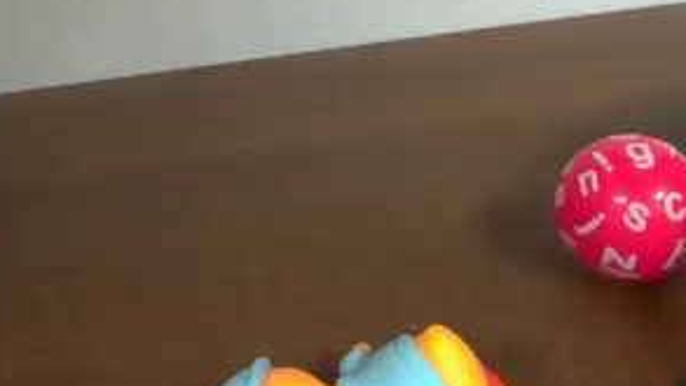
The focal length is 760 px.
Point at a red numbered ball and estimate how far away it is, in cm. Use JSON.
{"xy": [628, 207], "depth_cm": 31.7}
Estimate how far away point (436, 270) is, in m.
0.372
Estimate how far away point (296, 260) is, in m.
0.396
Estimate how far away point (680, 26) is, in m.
0.562
